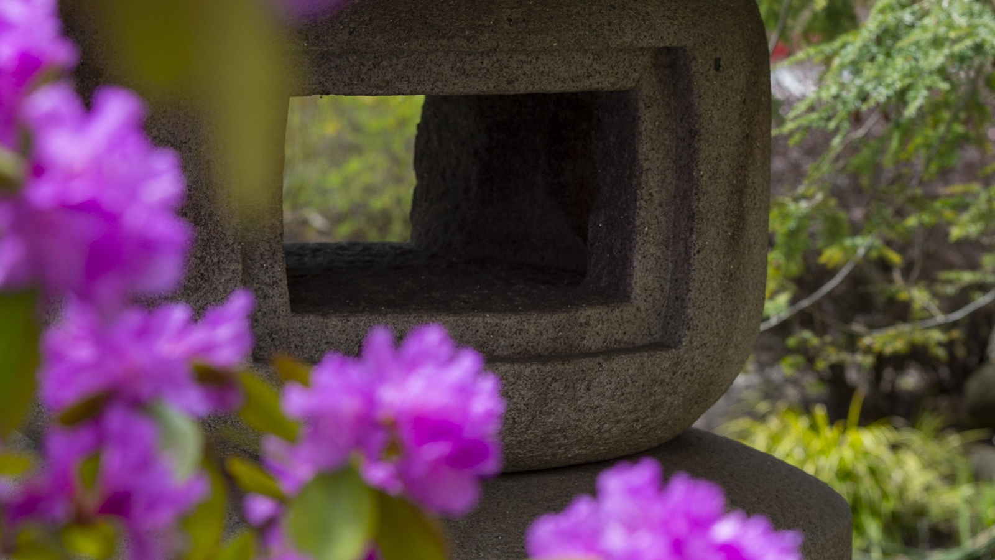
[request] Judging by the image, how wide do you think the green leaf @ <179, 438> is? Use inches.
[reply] 0.6 inches
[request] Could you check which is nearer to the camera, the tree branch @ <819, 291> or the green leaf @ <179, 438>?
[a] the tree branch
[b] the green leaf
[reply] b
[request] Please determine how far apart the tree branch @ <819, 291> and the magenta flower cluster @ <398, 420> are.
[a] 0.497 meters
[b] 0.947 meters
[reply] b
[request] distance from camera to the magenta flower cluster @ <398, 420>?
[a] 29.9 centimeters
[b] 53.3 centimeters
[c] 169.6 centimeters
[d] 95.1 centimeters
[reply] b
